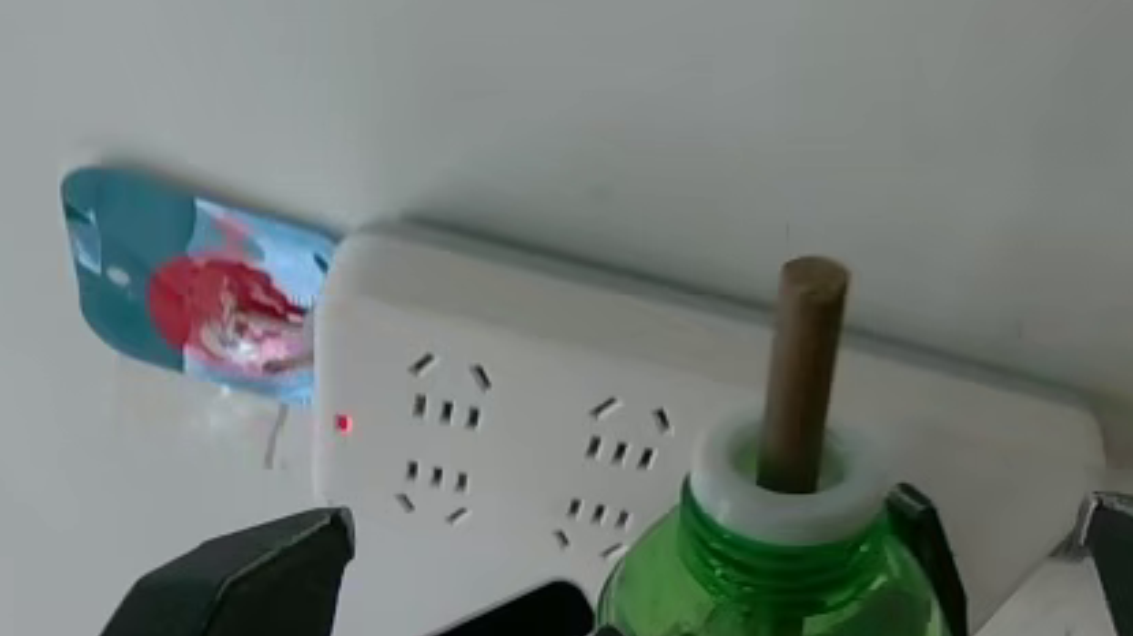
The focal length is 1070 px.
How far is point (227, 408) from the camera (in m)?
0.300
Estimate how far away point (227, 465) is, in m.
0.320
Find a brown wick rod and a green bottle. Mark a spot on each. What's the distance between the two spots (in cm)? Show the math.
Brown wick rod: at (817, 282), depth: about 8.3 cm
Green bottle: at (784, 629), depth: about 10.4 cm
Difference in the image plane: about 3.1 cm
Depth difference = 10.4 - 8.3 = 2.1 cm
Straight-line distance = sqrt(difference in the image plane^2 + depth difference^2) = sqrt(3.1^2 + 2.1^2) = 3.7 cm
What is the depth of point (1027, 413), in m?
0.240
